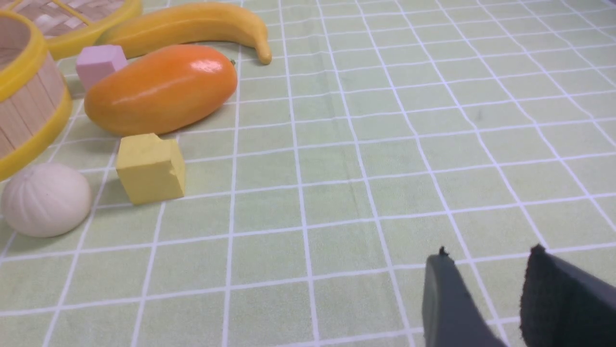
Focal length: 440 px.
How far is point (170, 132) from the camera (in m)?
0.37
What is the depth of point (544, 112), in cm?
36.2
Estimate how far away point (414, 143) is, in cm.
34.5
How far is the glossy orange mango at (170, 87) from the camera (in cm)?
35.3
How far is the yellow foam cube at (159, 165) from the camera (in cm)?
29.8
